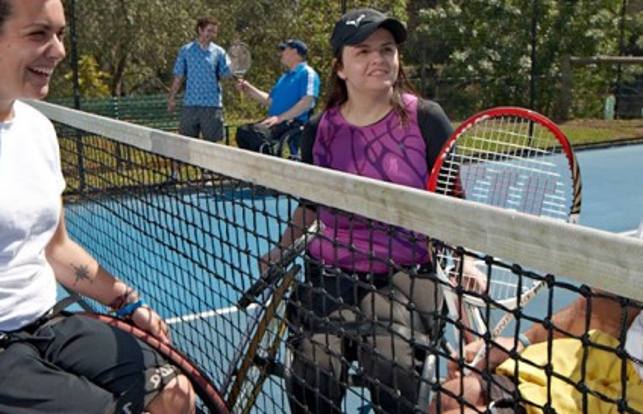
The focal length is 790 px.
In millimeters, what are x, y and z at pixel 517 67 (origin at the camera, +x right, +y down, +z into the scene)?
(4274, -3032, 17129)

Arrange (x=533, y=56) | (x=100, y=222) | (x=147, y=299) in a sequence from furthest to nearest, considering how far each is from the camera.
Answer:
(x=533, y=56), (x=100, y=222), (x=147, y=299)

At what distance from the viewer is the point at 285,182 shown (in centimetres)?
181

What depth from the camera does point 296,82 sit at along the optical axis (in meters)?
7.57

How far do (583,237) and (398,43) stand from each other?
6.32 ft

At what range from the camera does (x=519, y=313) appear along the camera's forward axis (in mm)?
1235

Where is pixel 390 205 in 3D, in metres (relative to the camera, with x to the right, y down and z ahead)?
(0.13, 0.00, 1.47)

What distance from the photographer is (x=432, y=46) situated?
1883 cm

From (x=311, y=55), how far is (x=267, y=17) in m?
1.16

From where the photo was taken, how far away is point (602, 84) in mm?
17394

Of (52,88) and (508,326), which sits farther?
(52,88)

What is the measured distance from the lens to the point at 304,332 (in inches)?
81.3

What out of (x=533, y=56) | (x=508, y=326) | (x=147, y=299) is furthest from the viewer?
(x=533, y=56)

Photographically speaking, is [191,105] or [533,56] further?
[533,56]

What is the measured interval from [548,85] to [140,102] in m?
9.15

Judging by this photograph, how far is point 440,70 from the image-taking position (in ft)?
54.7

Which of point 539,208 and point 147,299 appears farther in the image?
point 147,299

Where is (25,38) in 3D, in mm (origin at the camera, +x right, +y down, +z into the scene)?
(-688, -390, 1864)

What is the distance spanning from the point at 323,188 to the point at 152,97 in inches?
342

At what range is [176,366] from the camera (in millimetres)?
1984

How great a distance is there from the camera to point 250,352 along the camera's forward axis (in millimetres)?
2308

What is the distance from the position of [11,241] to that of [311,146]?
1.24 metres

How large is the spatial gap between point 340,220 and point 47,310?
0.97 metres
